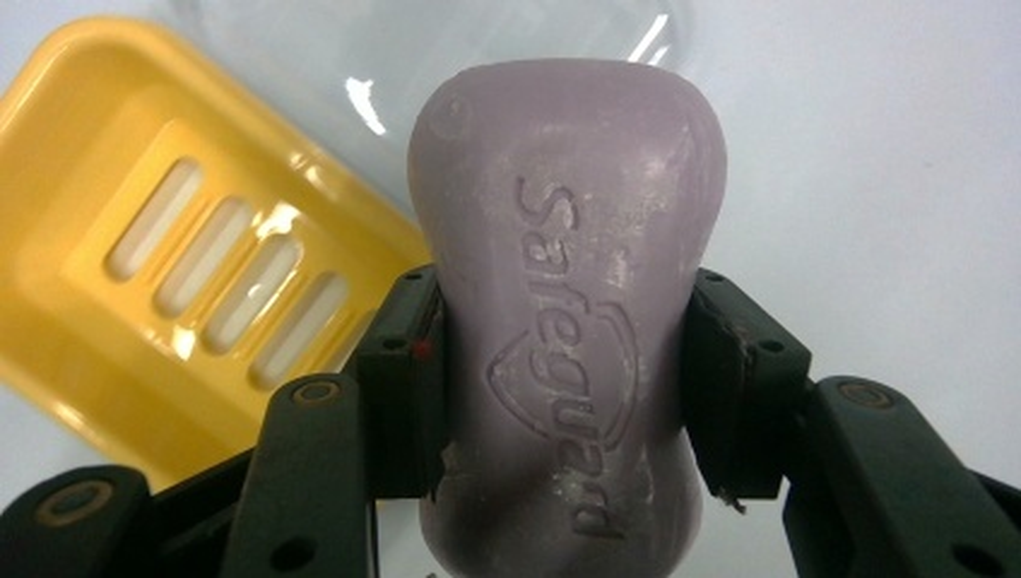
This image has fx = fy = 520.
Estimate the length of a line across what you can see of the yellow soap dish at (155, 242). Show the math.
Physical span: about 9.1 cm
Opposite edges: (38, 403), (266, 110)
Span in the image = sqrt((266 - 38)^2 + (403 - 110)^2) = 371 px
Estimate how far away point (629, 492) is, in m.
0.073
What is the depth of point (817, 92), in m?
0.158
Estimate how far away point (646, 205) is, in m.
0.066
